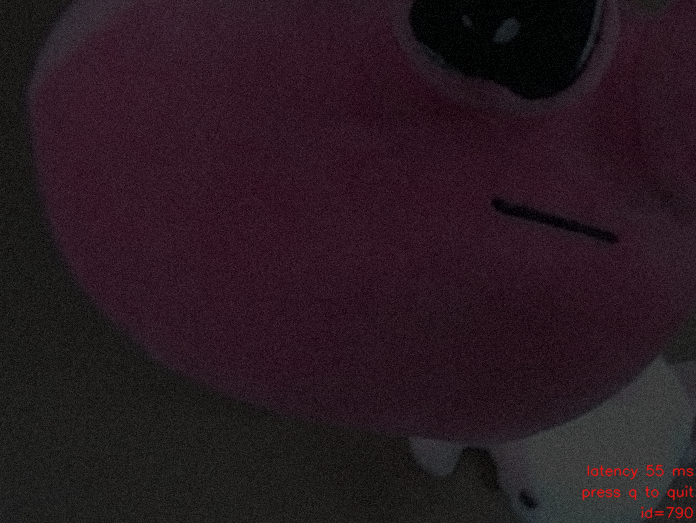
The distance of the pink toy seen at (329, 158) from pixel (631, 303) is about 61 millimeters.
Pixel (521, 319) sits 164 millimeters from the camera.
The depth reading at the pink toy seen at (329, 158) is 165 millimeters.
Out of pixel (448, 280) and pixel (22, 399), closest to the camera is pixel (448, 280).
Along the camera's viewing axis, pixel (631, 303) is 163 millimeters out.
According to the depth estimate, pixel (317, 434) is 546 millimeters from the camera.
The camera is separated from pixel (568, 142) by 155 millimeters.
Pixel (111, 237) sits 188 millimeters from the camera.
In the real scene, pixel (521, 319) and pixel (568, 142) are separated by 33 millimeters, point to point.
